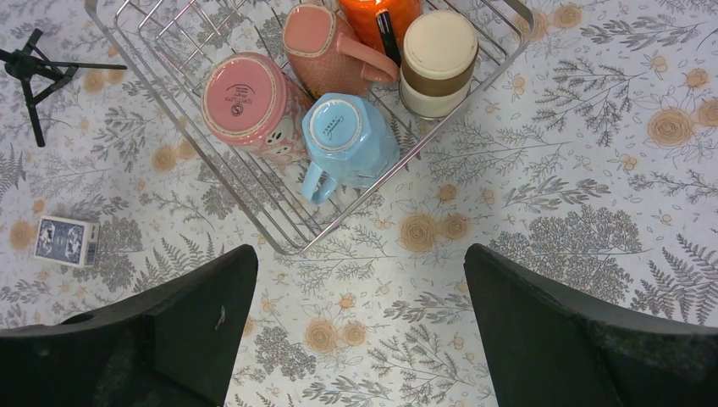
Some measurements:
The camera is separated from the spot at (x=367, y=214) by 44 cm.
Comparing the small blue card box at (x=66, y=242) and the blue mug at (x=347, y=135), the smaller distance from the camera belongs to the blue mug.
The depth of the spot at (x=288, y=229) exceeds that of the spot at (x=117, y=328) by 40 cm.
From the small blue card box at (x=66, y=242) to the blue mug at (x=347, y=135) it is 47 cm.
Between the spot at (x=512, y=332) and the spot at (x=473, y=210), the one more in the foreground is the spot at (x=512, y=332).
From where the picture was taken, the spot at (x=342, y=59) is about 34 cm away.
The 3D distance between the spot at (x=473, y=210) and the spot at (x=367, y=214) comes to 12 cm.
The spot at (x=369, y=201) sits 44 cm from the camera.
